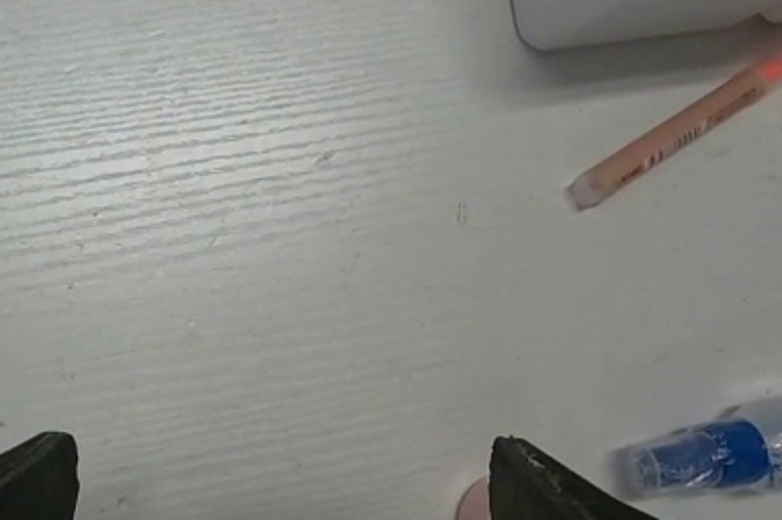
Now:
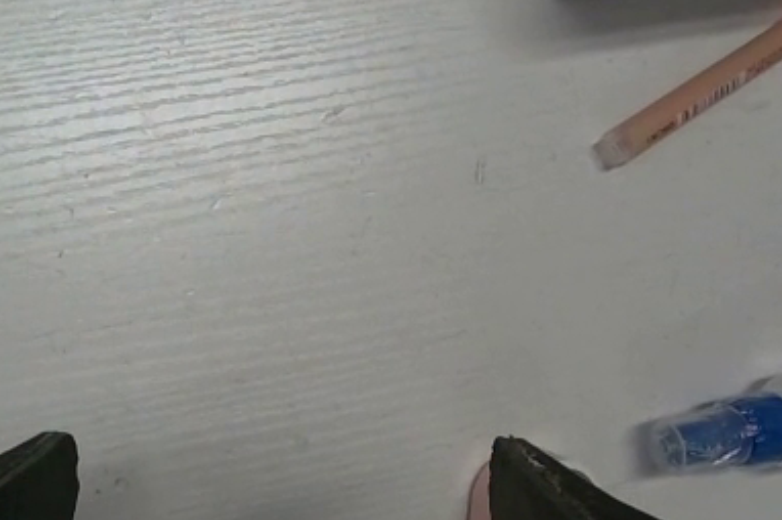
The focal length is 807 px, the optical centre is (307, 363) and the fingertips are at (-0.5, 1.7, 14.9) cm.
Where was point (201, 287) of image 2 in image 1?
[201, 318]
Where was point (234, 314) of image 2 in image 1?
[232, 343]
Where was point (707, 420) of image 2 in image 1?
[680, 444]
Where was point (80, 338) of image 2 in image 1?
[88, 365]
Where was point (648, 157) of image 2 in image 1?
[619, 198]
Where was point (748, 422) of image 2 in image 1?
[719, 446]
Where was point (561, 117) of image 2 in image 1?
[537, 162]
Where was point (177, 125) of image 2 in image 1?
[180, 169]
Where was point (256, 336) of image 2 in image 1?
[253, 364]
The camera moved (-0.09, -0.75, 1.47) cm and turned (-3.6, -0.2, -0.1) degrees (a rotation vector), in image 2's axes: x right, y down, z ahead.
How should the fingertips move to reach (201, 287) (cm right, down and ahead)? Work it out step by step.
In image 1: (201, 318)
Lens distortion: small
Corrected for the turn = (201, 318) rotated by (3.6, 0.2, 0.1) degrees = (203, 267)
Shift in y = 267 - 287 = -20 px
Pixels from centre = 267 - 363 = -96 px
Depth = (focal length · move down - pixels from centre · move ahead) / shift = (807 · (-0.75) - (-96) · 1.47) / (-20) = (-605.25 - (-141.12)) / (-20) = -464.13 / (-20) = 23.2 cm
Right of the camera = (x - centre x) · depth / focal length = (201 - 307) · 23.2 / 807 = -3.0 cm
Down from the camera = (y - centre y) · depth / focal length = (287 - 363) · 23.2 / 807 = -2.2 cm
Offset = (right, down, depth) - fingertips = (-3.0, -2.2, 23.2) - (-0.5, 1.7, 14.9) = (-2.5, -3.9, 8.3) cm
If I closed now, would that point be between the fingertips? no
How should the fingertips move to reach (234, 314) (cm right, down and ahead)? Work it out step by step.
In image 1: (232, 343)
Lens distortion: small
Corrected for the turn = (232, 343) rotated by (3.6, 0.2, 0.1) degrees = (235, 292)
Shift in y = 292 - 314 = -22 px
Pixels from centre = 292 - 363 = -71 px
Depth = (focal length · move down - pixels from centre · move ahead) / shift = (807 · (-0.75) - (-71) · 1.47) / (-22) = (-605.25 - (-104.37)) / (-22) = -500.88 / (-22) = 22.8 cm
Right of the camera = (x - centre x) · depth / focal length = (234 - 307) · 22.8 / 807 = -2.1 cm
Down from the camera = (y - centre y) · depth / focal length = (314 - 363) · 22.8 / 807 = -1.4 cm
Offset = (right, down, depth) - fingertips = (-2.1, -1.4, 22.8) - (-0.5, 1.7, 14.9) = (-1.6, -3.1, 7.9) cm
If I closed now, would that point be between the fingertips? no
